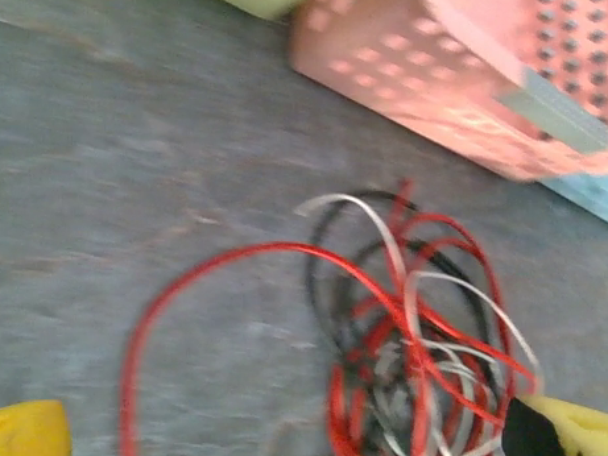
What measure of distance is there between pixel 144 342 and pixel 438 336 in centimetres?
15.8

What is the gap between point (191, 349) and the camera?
0.19 metres

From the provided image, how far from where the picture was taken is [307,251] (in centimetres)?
22.5

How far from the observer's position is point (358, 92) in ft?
0.82

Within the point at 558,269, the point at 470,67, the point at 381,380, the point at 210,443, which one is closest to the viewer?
the point at 210,443

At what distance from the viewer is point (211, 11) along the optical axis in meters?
0.22

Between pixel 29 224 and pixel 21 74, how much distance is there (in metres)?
0.05

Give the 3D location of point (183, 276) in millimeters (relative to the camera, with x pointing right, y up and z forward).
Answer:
(-45, -18, 194)

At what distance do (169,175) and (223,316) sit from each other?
5.9 cm

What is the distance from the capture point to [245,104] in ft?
0.73

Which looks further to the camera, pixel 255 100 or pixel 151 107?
pixel 255 100

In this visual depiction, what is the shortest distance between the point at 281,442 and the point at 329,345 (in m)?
0.05

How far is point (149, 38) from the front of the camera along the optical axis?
0.20 m

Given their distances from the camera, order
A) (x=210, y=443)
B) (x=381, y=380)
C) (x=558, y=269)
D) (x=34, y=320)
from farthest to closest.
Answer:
(x=558, y=269) → (x=381, y=380) → (x=210, y=443) → (x=34, y=320)

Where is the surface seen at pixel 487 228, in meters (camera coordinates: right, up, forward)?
(0.115, 0.000, 0.333)

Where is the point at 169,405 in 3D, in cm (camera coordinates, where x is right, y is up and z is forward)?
(-4.9, -6.4, 18.5)

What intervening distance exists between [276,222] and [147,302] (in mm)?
68

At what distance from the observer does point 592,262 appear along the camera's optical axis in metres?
0.43

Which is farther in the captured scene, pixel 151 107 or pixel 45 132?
pixel 151 107

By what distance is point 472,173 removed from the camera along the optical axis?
330 mm

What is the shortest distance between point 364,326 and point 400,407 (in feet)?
0.15

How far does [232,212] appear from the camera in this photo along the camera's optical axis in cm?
21.2
